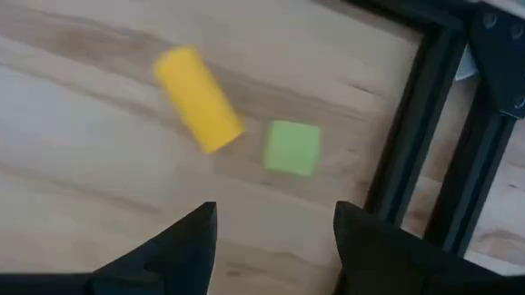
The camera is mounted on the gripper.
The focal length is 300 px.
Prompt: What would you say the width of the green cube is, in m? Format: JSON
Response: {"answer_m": 0.032}

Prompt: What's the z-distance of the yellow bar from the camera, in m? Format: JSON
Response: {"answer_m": 0.172}

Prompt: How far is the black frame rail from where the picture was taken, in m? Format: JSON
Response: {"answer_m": 0.198}

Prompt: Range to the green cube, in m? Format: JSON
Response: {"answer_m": 0.178}

